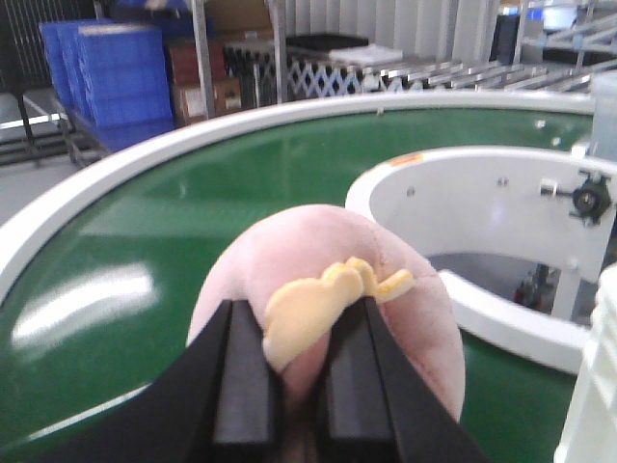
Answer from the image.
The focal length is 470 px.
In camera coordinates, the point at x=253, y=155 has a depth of 1.139 metres.
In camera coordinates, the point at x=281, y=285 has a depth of 0.114 metres.
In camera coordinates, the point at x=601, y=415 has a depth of 0.276 metres.
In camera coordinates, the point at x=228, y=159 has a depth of 1.124 metres.
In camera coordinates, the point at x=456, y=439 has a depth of 0.073 metres.
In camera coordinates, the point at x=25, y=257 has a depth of 0.709 metres.
